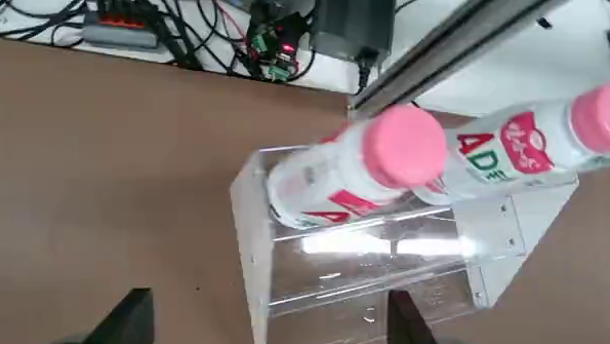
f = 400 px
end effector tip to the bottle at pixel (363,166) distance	0.10 m
